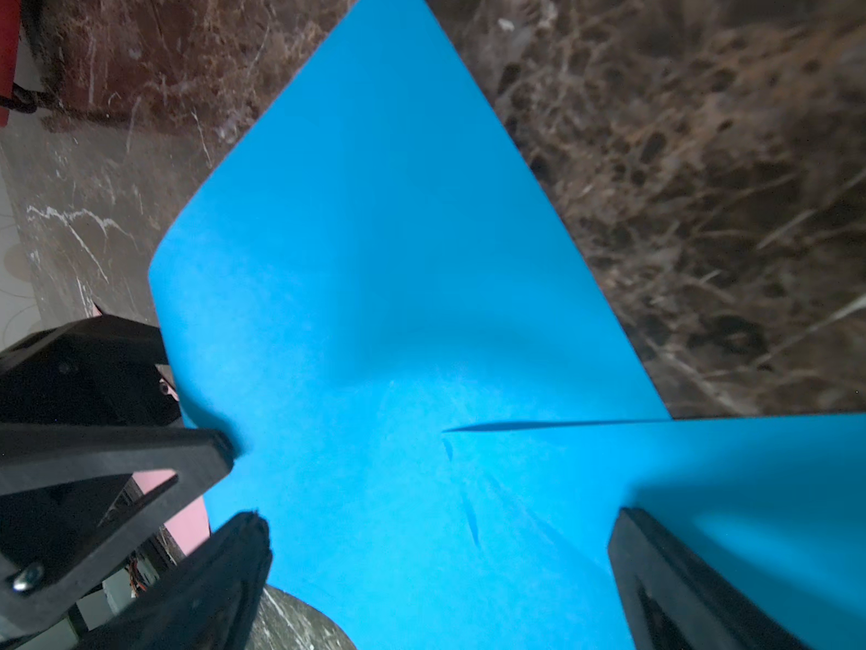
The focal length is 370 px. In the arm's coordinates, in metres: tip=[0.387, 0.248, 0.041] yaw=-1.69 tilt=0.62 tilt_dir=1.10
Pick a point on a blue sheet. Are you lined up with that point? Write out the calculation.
Blue sheet: at (400, 277)
Going straight down, the gripper lands at: (485, 476)
Gap right in the image ~ -0.028 m
Gap up in the image ~ 0.057 m
Image right, in the arm's axes = (cos(yaw), sin(yaw)) = (cos(-1.69), sin(-1.69)) = (-0.119, -0.993)
Image up, in the arm's axes = (-sin(yaw), cos(yaw)) = (0.993, -0.119)
Move = gap right * image right + gap up * image up = -0.028 * (-0.119, -0.993) + 0.057 * (0.993, -0.119) = (0.060, 0.021) m
Target = tip + move = (0.387, 0.248) + (0.060, 0.021) = (0.447, 0.269) m
Distance to move = sqrt(0.060**2 + 0.021**2) = 0.064 m
Lined up (within 0.02 m)? 0.064 >= 0.02, so no
